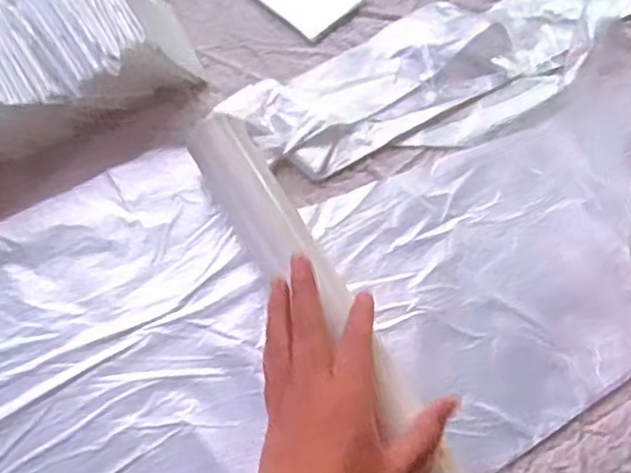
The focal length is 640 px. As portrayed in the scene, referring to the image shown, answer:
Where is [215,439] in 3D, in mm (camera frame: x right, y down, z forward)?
(-58, 120, 375)

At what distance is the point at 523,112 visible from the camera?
47.0cm

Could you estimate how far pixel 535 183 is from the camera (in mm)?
444

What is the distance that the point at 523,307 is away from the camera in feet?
1.323

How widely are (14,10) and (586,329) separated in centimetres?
44.1

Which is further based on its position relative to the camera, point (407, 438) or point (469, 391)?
point (469, 391)

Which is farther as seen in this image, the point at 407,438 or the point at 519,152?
the point at 519,152

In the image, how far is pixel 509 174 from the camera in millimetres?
449

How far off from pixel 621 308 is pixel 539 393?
8.3cm

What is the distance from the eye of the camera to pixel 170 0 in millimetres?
532

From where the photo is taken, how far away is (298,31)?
1.709 feet

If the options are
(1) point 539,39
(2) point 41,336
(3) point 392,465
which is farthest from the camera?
(1) point 539,39

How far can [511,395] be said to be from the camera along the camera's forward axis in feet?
1.229

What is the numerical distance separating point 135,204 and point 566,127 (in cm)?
30.9

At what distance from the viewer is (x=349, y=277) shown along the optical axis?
1.358 feet

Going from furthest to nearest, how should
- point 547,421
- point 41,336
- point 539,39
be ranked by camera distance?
point 539,39 → point 41,336 → point 547,421

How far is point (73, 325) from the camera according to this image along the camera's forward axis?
412mm

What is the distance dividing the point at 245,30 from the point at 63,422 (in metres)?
0.318

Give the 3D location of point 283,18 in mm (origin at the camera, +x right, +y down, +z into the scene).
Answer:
(-23, -171, 528)

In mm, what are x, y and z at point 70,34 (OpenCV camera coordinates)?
(-163, -134, 463)

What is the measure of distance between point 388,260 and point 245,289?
0.313ft

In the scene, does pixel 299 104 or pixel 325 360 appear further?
pixel 299 104

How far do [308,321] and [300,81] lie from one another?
0.218 metres
